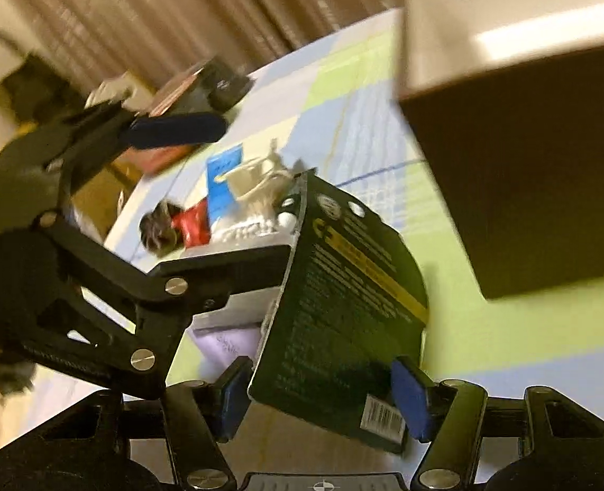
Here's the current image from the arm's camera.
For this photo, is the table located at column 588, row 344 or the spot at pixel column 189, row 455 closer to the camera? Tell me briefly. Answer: It's the spot at pixel column 189, row 455.
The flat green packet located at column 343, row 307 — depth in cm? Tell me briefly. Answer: I'd estimate 13.0 centimetres.
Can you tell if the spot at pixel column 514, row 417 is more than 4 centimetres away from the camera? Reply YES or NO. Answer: YES
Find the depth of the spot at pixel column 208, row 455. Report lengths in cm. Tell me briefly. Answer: I'd estimate 6.3 centimetres.
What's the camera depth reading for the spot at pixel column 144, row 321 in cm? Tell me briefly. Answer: Approximately 11.5 centimetres.
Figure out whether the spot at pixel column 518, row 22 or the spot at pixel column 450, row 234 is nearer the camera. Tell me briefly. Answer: That would be the spot at pixel column 450, row 234.
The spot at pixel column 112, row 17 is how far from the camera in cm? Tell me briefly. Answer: The camera is 146.2 centimetres from the spot at pixel column 112, row 17.
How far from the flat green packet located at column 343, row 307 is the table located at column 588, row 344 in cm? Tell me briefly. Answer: Looks like 11.4 centimetres.
